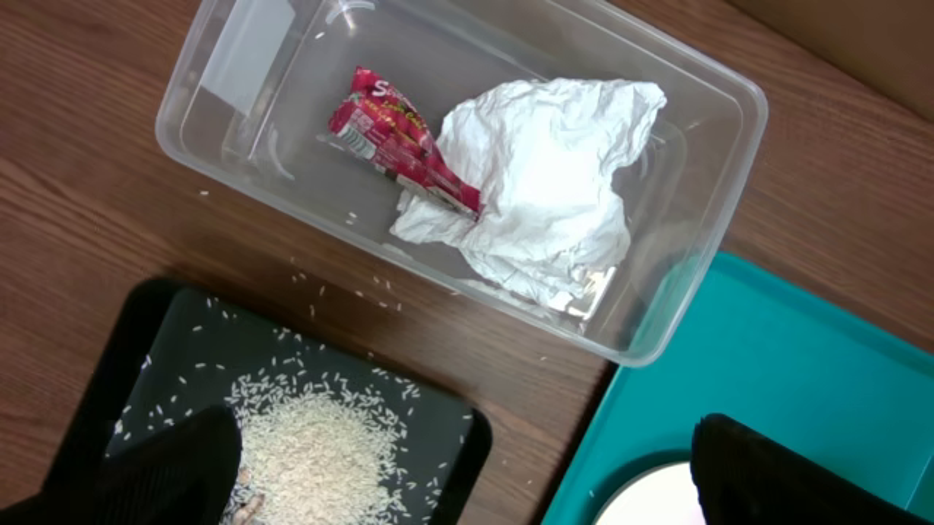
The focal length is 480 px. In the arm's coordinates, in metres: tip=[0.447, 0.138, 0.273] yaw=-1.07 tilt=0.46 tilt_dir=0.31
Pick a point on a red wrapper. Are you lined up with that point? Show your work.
Red wrapper: at (377, 124)
Where the gripper would land: (434, 304)
Offset right in the picture: about -0.043 m
Offset up in the picture: about 0.133 m
Picture right, in the arm's axes = (cos(yaw), sin(yaw)) = (cos(-1.07), sin(-1.07)) = (0.480, -0.877)
Picture up, in the arm's axes = (-sin(yaw), cos(yaw)) = (0.877, 0.480)
Move = offset right * picture right + offset up * picture up = -0.043 * (0.480, -0.877) + 0.133 * (0.877, 0.480) = (0.096, 0.102) m
New position = tip + move = (0.447, 0.138) + (0.096, 0.102) = (0.543, 0.240) m
Length of the move = sqrt(0.096^2 + 0.102^2) = 0.140 m
Lined up (within 0.02 m)? 0.140 >= 0.02, so no
